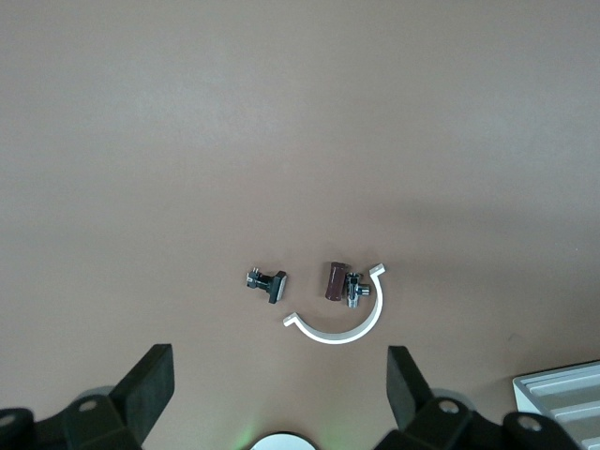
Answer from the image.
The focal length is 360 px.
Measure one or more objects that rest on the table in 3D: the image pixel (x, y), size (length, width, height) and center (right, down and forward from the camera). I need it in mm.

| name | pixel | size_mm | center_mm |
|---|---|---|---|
| dark brown cylinder | [334, 292] | [61, 28, 27] | [62, 93, 619] |
| black metal fitting | [275, 285] | [66, 50, 27] | [-60, 103, 628] |
| black metal fitting | [355, 290] | [61, 37, 18] | [100, 111, 626] |
| white curved plastic strip | [352, 335] | [196, 97, 25] | [79, 153, 632] |

